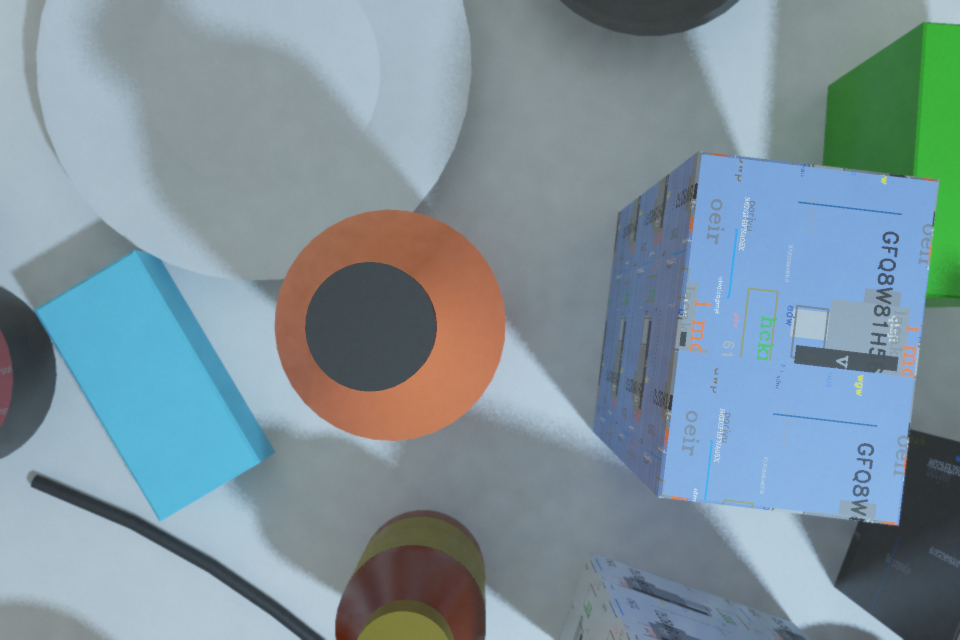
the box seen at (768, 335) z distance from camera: 267 mm
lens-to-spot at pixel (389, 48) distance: 417 mm
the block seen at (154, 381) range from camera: 392 mm
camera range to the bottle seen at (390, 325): 244 mm
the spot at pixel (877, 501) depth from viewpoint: 267 mm
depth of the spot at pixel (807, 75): 423 mm
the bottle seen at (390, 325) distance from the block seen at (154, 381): 180 mm
